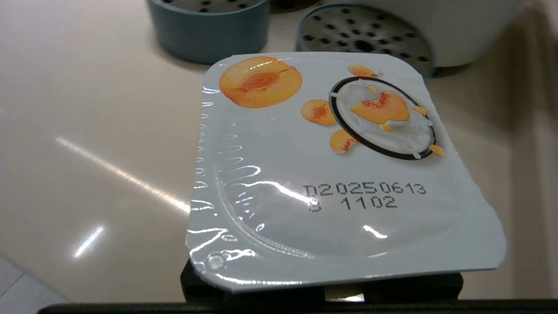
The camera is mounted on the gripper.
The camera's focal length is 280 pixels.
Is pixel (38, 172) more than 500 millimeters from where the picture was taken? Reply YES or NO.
NO
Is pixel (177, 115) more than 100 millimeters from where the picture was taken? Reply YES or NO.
YES
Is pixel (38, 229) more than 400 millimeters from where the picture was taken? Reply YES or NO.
NO
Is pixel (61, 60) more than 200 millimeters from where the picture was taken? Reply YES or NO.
YES
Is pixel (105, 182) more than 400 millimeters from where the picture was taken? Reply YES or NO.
NO
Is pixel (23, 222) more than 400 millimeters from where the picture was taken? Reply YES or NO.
NO
